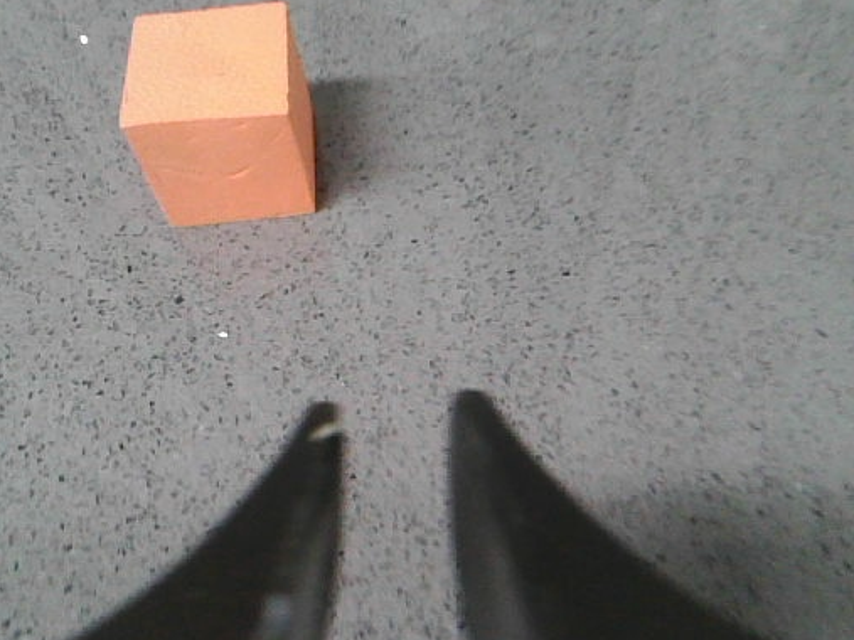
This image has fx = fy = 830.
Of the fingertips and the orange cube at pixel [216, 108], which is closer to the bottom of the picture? the fingertips
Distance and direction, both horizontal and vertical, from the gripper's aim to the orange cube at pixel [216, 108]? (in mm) 67 to the left, 9 up
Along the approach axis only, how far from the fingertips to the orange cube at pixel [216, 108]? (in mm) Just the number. 192
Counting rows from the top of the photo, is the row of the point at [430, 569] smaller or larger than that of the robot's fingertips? larger
